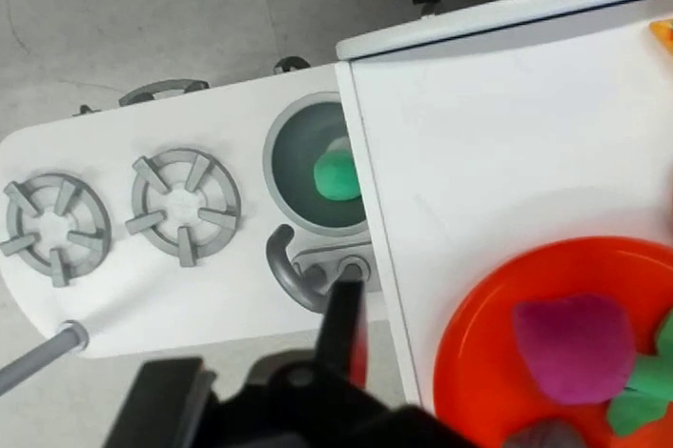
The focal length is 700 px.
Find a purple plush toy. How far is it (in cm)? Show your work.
Location: (577, 347)
Edge pixels: (522, 358), (635, 341)
Size in the image = √((635 - 522)² + (358 - 341)²) = 114 px
Physical size ≈ 5.9 cm
Distance = focal length × physical size / size in the image = 700 × 5.9 / 114 = 36.2 cm
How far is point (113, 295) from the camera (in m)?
0.858
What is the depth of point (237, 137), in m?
0.787
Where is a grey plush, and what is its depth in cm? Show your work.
Location: (547, 441)
Edge pixels: (502, 446), (583, 437)
Size in the image = √((583 - 502)² + (446 - 437)²) = 81 px
Physical size ≈ 4.7 cm
Distance = focal length × physical size / size in the image = 700 × 4.7 / 81 = 40.6 cm
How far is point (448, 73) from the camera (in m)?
0.374
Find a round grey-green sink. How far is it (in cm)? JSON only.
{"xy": [293, 163], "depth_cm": 79.1}
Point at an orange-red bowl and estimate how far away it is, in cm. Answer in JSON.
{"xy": [472, 306], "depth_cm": 38.7}
